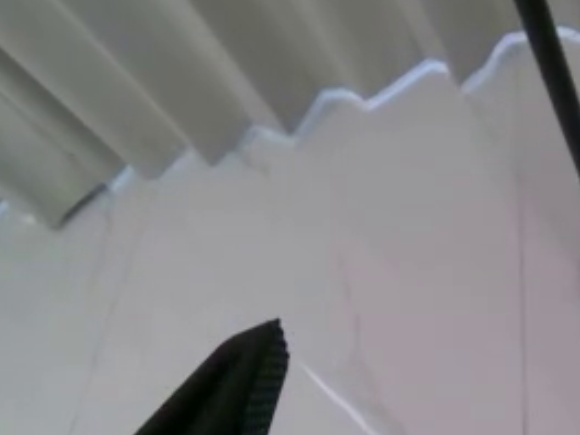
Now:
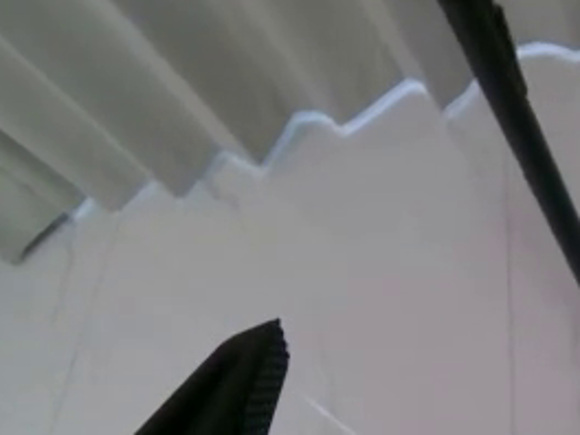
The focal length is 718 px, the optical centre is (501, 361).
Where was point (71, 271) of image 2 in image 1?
[109, 234]
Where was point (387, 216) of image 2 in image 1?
[408, 178]
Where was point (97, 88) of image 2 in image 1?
[146, 60]
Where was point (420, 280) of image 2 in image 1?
[438, 230]
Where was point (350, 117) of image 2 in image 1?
[374, 93]
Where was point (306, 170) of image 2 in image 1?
[332, 141]
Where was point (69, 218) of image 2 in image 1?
[106, 188]
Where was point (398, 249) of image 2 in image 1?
[418, 205]
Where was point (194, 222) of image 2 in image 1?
[227, 189]
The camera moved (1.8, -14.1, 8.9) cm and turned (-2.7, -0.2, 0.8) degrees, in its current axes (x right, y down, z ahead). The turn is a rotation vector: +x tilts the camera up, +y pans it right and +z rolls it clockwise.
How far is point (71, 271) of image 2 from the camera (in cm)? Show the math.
Match in image 1: (109, 234)
Lens distortion: too large to triangulate
Depth by eye ≈ 131.6 cm
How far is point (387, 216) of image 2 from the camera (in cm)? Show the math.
Match in image 1: (408, 178)
Lens distortion: small
Without the rotation = (408, 178) rotated by (2.7, 0.2, -0.8) degrees = (407, 143)
Disparity in y = 143 - 216 = -73 px
Pixels from centre = 143 - 361 = -218 px
Depth = (focal length * move down - pixels from centre * move ahead) / disparity = (718 * (-14.1) - (-218) * 8.9) / (-73) = (-10123.8 - (-1940.2)) / (-73) = -8183.6 / (-73) = 112.1 cm
